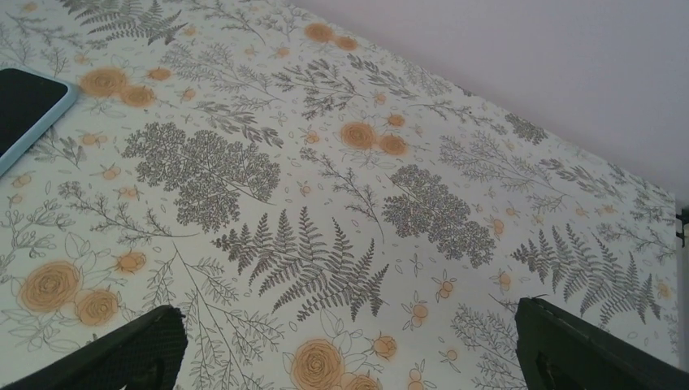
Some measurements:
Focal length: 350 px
From the lens, the spot at pixel (539, 254) is about 355 mm away.
Between the spot at pixel (364, 235) and the spot at pixel (539, 254), the distance is 184 mm.
By my estimate, the spot at pixel (438, 188) is 375 mm from the camera.
The distance separating the spot at pixel (438, 188) and the spot at pixel (408, 81) is roughly 163 mm.
The z-distance from the camera to the spot at pixel (205, 332) is 268 mm.
Looking through the camera, the spot at pixel (364, 235) is about 333 mm away.
The distance from the camera to the spot at pixel (408, 81) comes out to 453 mm.
